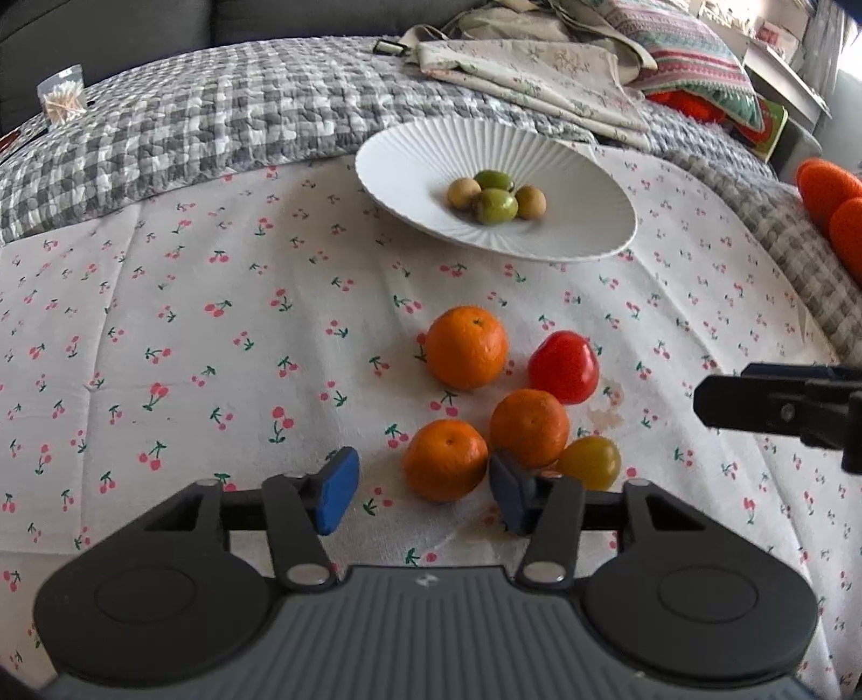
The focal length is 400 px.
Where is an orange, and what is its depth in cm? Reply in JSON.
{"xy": [465, 343], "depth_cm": 18.7}
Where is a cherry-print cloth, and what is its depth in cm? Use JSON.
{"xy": [235, 329], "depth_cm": 21.4}
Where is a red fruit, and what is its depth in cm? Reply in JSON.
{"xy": [564, 365], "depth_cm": 19.4}
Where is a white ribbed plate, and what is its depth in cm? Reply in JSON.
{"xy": [408, 163], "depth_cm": 29.7}
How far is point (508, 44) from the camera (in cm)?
45.6
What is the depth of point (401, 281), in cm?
24.4
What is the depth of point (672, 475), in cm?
18.4
